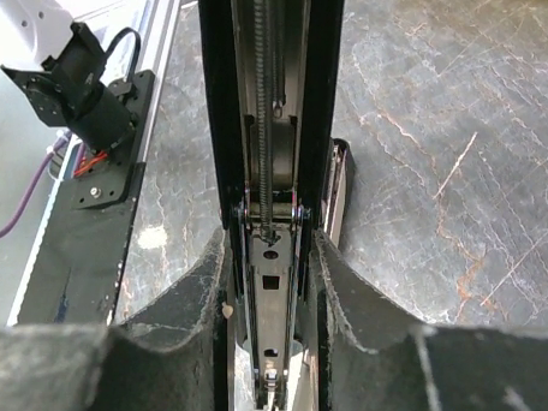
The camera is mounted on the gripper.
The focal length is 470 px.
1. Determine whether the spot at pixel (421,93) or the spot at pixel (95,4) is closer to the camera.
Of the spot at pixel (421,93) and the spot at pixel (95,4), the lower depth value goes to the spot at pixel (421,93).
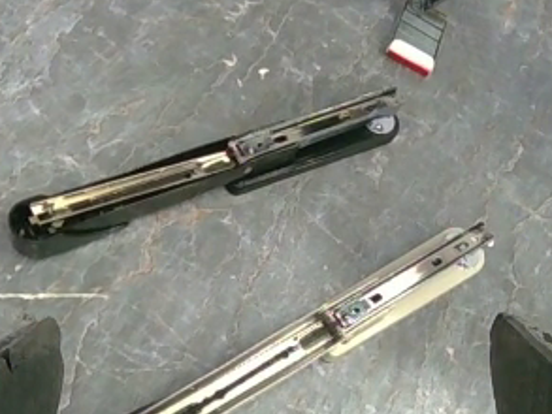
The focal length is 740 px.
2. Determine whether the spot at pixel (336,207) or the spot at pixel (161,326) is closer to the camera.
Of the spot at pixel (336,207) and the spot at pixel (161,326), the lower depth value goes to the spot at pixel (161,326).
